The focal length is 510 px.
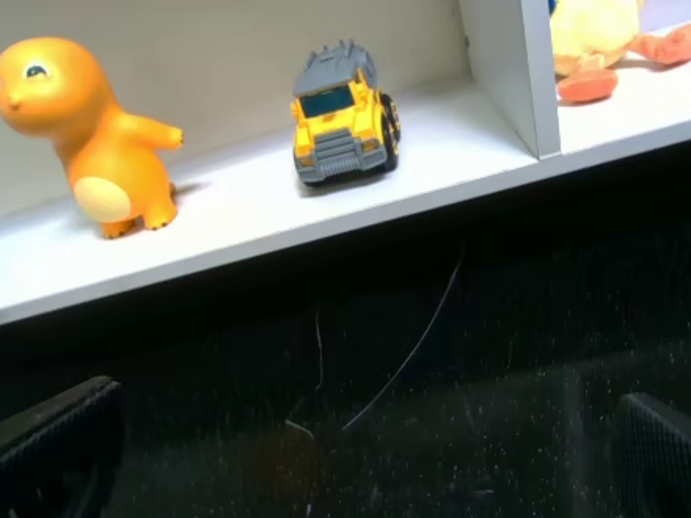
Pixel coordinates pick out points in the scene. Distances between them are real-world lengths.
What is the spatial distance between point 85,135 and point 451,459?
0.954 feet

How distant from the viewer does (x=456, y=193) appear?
0.29 m

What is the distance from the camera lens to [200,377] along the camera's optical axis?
1.176 feet

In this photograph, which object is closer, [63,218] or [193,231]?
[193,231]

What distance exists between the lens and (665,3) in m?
0.38

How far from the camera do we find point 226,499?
26.8 centimetres

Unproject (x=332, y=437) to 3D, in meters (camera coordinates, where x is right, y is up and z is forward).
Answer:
(-0.007, -0.099, 0.281)

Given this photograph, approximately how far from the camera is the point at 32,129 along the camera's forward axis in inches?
11.94

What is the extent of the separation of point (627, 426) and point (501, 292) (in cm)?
24.7

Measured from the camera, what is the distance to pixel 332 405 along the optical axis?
29.9 centimetres

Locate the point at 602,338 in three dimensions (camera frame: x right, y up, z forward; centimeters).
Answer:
(14.2, -4.4, 28.0)

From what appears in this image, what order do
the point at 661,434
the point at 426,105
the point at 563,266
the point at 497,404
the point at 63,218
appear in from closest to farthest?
the point at 661,434
the point at 497,404
the point at 563,266
the point at 426,105
the point at 63,218

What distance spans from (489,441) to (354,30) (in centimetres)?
33.7

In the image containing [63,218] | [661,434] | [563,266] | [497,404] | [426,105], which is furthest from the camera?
[63,218]

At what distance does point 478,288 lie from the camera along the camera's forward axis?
0.34m

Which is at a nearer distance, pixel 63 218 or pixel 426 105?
pixel 426 105

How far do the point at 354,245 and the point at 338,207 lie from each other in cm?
13.0

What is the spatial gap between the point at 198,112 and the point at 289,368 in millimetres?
261

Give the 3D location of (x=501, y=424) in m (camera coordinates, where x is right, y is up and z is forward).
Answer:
(0.079, -0.084, 0.256)

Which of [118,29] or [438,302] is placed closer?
[438,302]

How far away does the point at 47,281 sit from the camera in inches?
13.79

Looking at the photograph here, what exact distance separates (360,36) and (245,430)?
32.3cm

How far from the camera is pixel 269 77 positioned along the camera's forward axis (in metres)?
0.45
